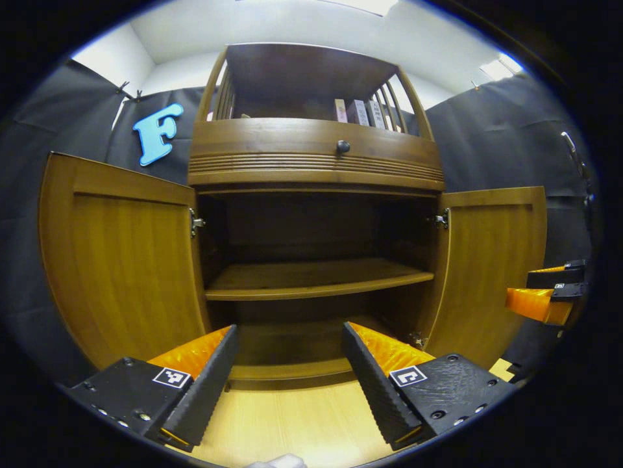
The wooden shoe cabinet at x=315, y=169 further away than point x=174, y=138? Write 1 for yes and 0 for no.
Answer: 0
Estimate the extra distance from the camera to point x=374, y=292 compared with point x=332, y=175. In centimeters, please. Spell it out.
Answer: Forty centimetres
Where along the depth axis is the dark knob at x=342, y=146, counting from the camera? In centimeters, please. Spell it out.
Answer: Thirty-three centimetres
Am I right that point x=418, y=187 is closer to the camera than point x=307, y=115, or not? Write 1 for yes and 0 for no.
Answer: 1
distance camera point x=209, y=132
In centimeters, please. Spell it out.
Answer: Thirty centimetres
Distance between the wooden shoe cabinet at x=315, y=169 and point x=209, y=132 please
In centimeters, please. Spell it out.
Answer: Twenty-one centimetres
